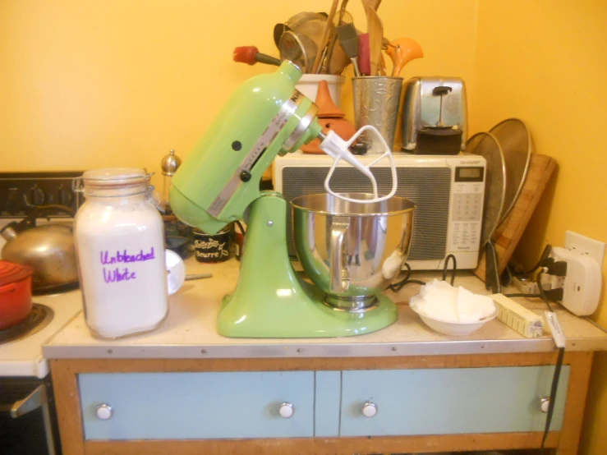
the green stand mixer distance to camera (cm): 107.3
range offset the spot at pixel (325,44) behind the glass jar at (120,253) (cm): 41.0
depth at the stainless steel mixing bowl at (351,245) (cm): 105.7
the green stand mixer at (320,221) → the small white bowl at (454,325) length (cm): 29.5
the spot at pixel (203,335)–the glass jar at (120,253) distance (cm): 20.5
